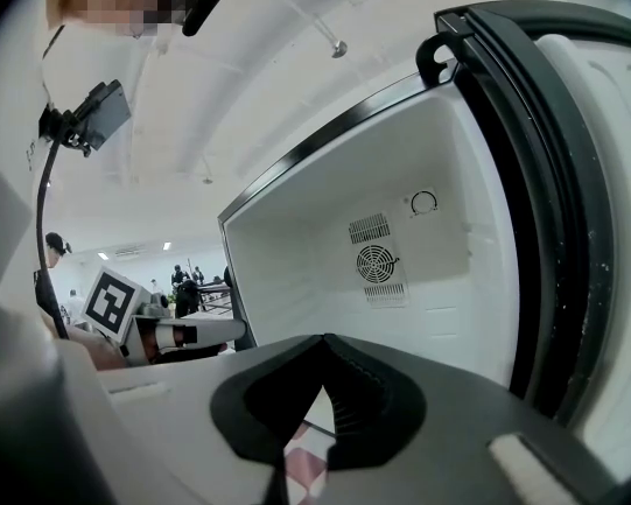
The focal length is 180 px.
* **3D dist pixel [314, 269] to pixel [464, 289] (cm):** 35
* **3D dist pixel [317, 173] to pixel [407, 324] (cm):** 35
* **3D dist pixel [244, 224] to pixel [292, 265] (cm):** 15
* **closer: pixel [317, 173] or pixel [244, 224]:** pixel [317, 173]
* **pixel [292, 239] camera distance (cm):** 43
* **farther object (pixel [292, 265] | pixel [407, 324]):** pixel [292, 265]
